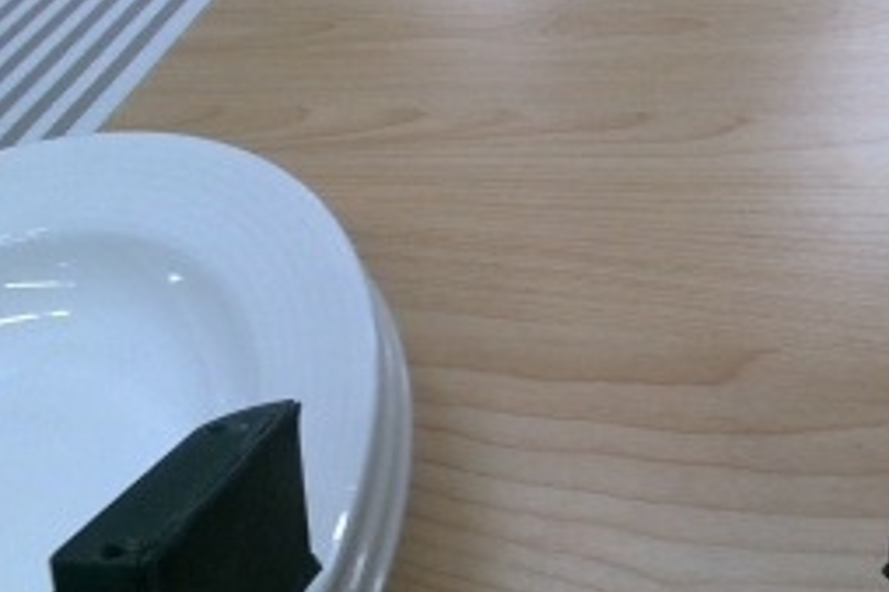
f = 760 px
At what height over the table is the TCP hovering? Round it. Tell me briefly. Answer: The drop is 0.06 m.
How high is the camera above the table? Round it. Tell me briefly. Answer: It's 0.16 m up.
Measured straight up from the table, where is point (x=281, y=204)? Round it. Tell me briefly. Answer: It's 0.05 m up.
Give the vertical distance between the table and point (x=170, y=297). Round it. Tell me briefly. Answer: It's 0.04 m up.
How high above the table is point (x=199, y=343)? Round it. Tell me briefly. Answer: Its height is 0.03 m.
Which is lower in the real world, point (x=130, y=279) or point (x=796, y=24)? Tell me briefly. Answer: It's point (x=796, y=24).
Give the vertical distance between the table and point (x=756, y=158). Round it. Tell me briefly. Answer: Its height is 0.00 m.
